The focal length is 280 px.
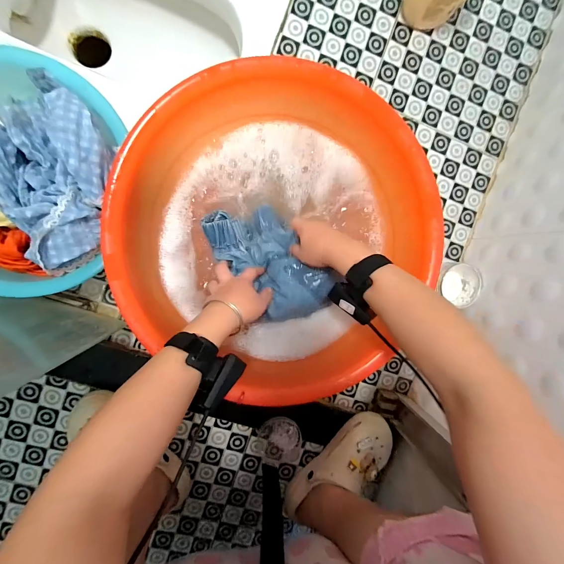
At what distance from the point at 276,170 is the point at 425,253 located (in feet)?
0.902

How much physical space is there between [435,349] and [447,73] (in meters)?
0.559

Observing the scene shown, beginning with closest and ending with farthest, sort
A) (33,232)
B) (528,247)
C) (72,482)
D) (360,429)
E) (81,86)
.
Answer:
1. (72,482)
2. (33,232)
3. (81,86)
4. (528,247)
5. (360,429)

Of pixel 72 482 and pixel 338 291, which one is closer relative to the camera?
pixel 72 482

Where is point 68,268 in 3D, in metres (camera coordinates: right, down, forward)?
(-0.295, -0.019, 0.385)

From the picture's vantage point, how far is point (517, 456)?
20.3cm

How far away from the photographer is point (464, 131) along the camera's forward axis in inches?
21.59

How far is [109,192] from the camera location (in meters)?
0.353

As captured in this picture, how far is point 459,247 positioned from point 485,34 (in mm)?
406

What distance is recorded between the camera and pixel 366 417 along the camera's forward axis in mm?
523

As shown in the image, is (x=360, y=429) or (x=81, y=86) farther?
(x=360, y=429)

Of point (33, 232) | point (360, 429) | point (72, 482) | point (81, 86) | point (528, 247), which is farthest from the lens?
point (360, 429)

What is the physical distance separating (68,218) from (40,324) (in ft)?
0.487

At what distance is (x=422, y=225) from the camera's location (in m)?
0.427

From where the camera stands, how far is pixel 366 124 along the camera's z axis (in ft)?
1.378

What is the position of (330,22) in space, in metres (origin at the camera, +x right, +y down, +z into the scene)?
(0.088, -0.469, 0.503)

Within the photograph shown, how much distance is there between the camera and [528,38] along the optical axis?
0.537 meters

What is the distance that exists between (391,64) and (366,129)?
209mm

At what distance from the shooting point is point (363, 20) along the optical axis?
50.9 centimetres

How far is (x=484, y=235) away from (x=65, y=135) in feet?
2.192

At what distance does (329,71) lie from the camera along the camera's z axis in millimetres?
378

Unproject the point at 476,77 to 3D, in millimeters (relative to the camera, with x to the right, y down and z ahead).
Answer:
(375, -394, 539)

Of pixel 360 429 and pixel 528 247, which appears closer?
pixel 528 247
